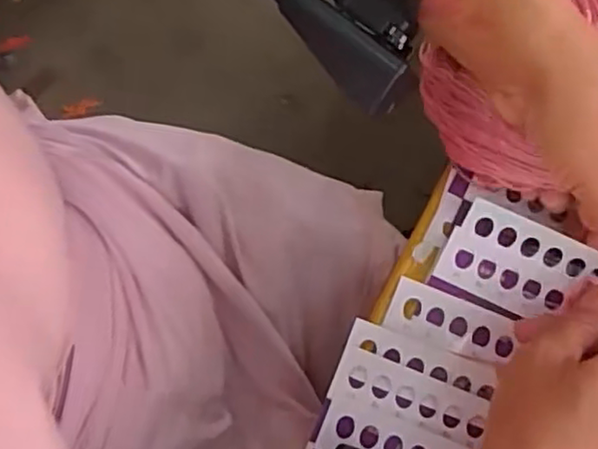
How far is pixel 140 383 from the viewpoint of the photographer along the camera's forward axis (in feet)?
1.25

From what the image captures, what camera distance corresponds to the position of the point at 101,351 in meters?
0.37

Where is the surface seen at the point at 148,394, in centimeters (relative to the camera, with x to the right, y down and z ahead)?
(-8.1, 9.4, 38.6)

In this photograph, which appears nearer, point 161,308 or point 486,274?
point 486,274

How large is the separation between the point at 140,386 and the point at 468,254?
0.19m

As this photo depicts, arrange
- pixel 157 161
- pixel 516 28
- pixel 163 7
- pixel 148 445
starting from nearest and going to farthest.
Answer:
pixel 516 28 → pixel 148 445 → pixel 157 161 → pixel 163 7

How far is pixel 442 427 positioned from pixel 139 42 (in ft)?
3.05

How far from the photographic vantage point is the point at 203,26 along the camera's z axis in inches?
43.48

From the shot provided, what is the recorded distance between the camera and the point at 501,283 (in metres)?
0.35

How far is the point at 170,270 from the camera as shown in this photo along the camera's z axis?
0.42 m

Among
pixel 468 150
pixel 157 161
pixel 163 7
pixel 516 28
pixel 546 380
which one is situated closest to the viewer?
pixel 516 28

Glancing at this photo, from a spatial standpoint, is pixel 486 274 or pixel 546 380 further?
pixel 486 274

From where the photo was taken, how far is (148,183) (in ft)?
1.50

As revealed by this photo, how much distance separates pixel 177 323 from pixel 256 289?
0.247 feet

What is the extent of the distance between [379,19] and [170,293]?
0.690 ft

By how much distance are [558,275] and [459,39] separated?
0.15 metres

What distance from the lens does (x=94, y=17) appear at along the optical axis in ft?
3.65

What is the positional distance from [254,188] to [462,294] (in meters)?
0.18

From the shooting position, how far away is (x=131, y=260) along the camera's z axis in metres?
0.39

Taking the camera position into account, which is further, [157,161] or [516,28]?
[157,161]

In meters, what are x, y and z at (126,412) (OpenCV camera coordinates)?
(-0.091, 0.101, 0.378)

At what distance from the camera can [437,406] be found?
13.80 inches

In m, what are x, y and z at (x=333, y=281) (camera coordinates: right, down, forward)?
(0.026, 0.039, 0.461)
